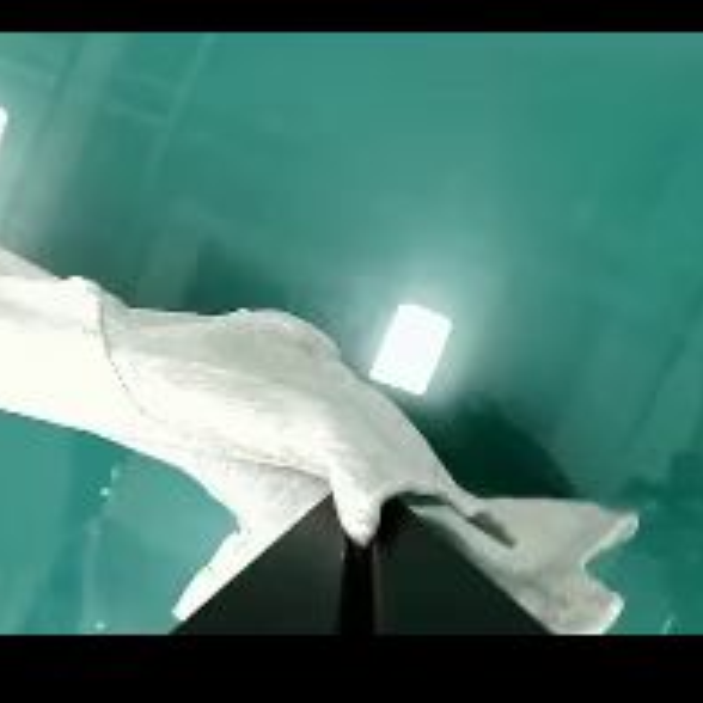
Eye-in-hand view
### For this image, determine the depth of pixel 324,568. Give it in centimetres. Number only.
12.3

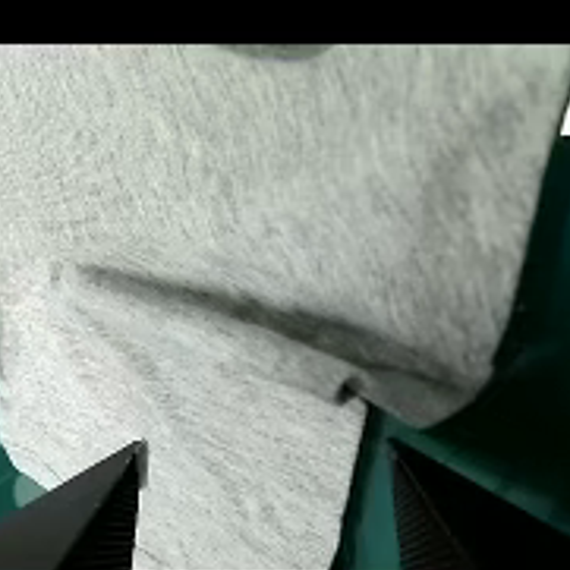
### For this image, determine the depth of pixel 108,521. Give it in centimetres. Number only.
13.4

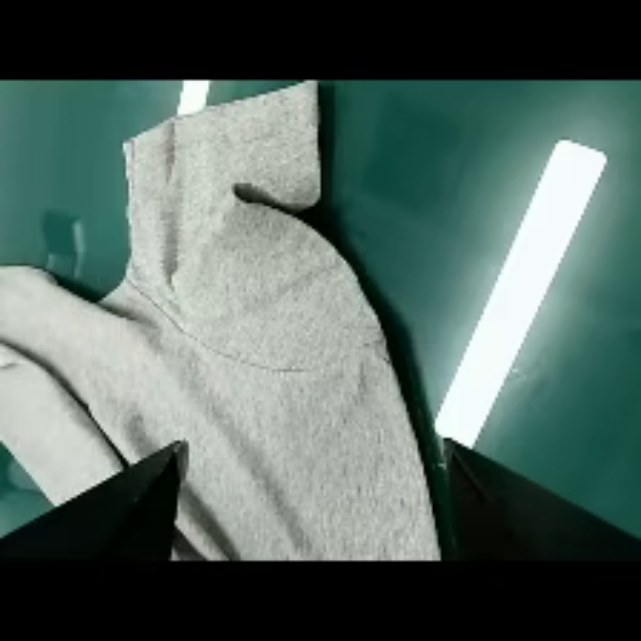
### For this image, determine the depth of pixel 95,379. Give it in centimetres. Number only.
49.1

